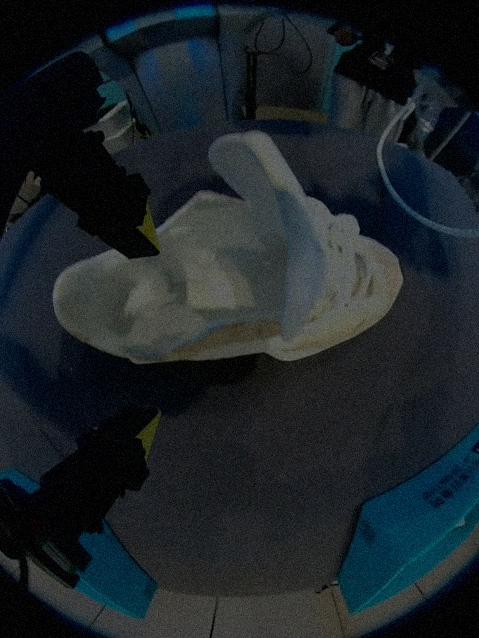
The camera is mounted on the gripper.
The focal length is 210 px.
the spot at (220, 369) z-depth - 8.0 inches.
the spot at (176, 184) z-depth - 8.7 inches.
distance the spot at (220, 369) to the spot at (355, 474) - 8.6 inches.
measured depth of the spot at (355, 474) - 7.3 inches.
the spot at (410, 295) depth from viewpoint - 7.7 inches.
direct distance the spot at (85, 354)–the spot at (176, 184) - 9.8 inches.
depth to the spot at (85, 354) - 8.4 inches.
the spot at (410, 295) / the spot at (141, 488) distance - 16.8 inches.
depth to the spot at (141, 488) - 7.8 inches.
